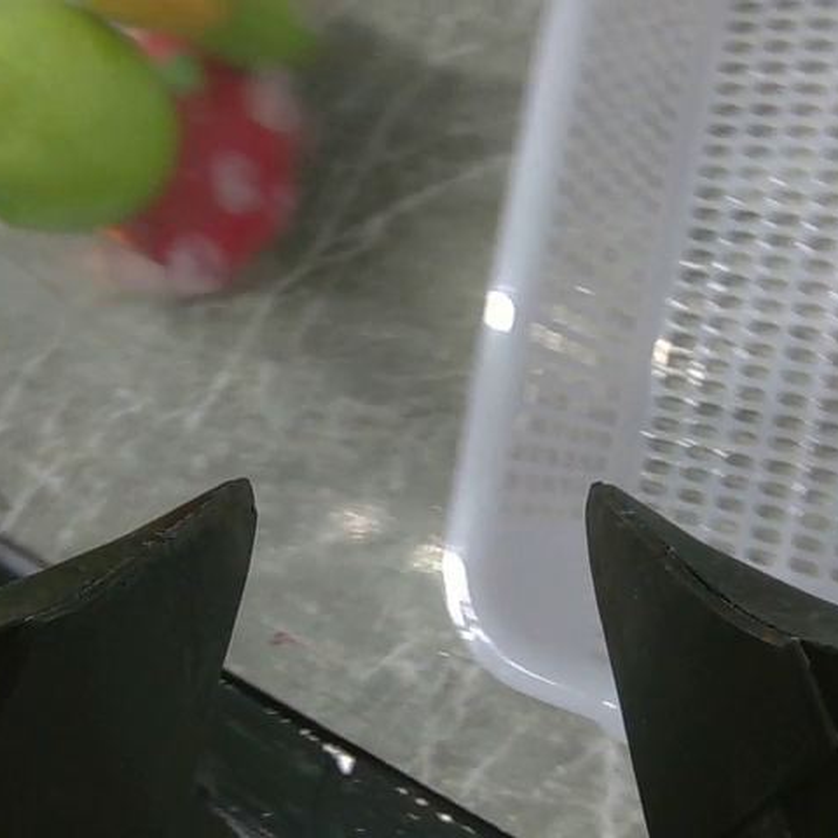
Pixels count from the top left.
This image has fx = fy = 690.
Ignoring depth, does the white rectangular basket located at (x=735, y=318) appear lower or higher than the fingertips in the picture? higher
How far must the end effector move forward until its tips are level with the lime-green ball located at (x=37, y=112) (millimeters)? 132 millimeters
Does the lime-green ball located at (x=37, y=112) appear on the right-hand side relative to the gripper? no
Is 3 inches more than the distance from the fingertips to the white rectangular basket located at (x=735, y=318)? no
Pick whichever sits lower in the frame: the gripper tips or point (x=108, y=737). point (x=108, y=737)
